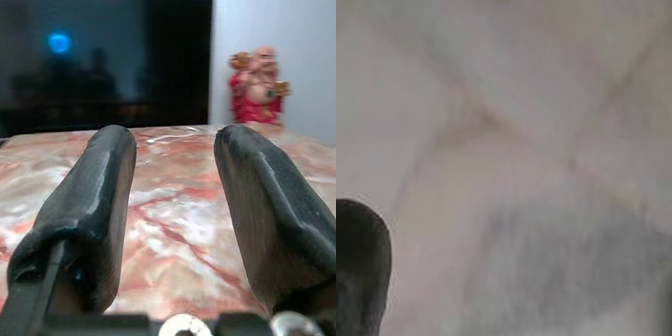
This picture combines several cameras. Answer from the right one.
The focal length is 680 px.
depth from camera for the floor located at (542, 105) Around 62.1 centimetres.
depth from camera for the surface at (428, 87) Around 63.7 centimetres.
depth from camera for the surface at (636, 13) Around 61.5 centimetres.
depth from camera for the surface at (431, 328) Around 63.2 centimetres.
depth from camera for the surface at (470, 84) Around 63.1 centimetres.
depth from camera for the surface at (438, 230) Around 63.1 centimetres.
